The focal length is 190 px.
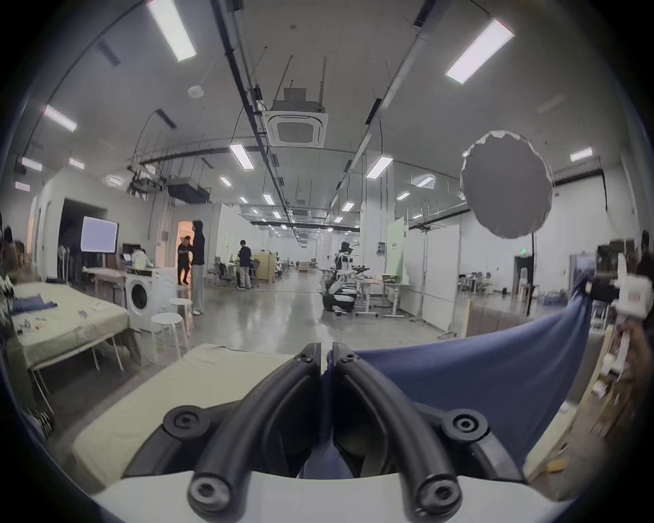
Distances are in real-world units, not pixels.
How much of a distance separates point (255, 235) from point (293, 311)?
4974 millimetres

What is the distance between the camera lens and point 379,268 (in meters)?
6.315

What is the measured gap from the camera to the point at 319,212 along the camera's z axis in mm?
8817

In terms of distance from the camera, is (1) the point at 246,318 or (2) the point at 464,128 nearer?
(1) the point at 246,318

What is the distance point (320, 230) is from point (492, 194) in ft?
24.541

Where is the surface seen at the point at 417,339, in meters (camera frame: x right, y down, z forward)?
(1.379, 1.177, 2.594)

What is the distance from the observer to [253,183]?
7988mm

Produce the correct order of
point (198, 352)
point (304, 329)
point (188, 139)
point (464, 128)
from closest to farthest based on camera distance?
point (198, 352)
point (304, 329)
point (464, 128)
point (188, 139)

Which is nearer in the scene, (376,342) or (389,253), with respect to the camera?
(376,342)

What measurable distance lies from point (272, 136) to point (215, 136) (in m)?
3.776

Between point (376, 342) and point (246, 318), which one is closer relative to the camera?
point (376, 342)

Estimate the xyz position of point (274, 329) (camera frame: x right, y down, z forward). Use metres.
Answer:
(-0.842, 1.079, 2.923)

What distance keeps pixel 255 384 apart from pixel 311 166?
8.178 meters

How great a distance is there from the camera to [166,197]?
5.459 m

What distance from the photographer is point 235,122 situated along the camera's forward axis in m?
4.310

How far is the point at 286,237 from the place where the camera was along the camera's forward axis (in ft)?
27.018

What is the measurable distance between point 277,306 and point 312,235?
14.914 ft

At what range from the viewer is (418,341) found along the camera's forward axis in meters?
2.546

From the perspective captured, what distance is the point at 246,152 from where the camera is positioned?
367.4 centimetres

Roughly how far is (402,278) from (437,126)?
4.664 m

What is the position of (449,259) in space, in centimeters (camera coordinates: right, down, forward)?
(201.0, -4.0, 277.1)

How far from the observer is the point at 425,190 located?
26.772ft

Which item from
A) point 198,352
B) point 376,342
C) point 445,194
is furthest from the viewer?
point 445,194
